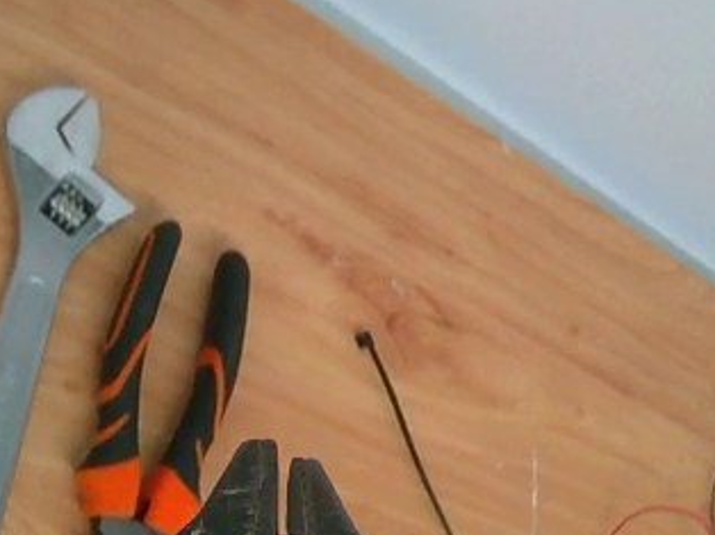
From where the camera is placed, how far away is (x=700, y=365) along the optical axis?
628 mm

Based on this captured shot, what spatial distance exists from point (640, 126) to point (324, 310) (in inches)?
9.89

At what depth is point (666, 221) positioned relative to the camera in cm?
64.6

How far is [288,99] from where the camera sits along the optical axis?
1.577 feet

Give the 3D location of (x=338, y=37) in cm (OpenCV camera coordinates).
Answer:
(-1.2, -12.8, 51.6)

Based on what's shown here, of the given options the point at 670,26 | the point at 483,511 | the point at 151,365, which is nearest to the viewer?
the point at 151,365

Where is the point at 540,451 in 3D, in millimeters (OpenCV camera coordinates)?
(105, 106, 512)

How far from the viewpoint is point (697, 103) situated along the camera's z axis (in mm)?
552

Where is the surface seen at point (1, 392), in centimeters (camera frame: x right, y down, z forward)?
(-14.0, 4.9, 33.7)

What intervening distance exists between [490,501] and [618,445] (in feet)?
0.384

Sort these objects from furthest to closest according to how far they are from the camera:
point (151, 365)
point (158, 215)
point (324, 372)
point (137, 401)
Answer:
point (324, 372), point (158, 215), point (151, 365), point (137, 401)

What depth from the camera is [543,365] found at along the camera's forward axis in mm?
534

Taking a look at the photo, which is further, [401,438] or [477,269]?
[477,269]

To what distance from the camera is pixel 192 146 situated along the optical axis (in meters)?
0.435

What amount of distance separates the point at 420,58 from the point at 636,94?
0.426 ft

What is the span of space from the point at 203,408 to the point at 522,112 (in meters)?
0.313

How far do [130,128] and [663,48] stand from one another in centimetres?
29.9

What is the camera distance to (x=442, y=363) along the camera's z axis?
488 mm

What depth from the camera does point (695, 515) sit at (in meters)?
0.577

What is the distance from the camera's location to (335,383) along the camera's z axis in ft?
1.449

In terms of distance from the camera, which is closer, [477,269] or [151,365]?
[151,365]

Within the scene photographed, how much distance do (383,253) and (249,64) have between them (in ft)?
0.399

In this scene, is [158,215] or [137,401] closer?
[137,401]
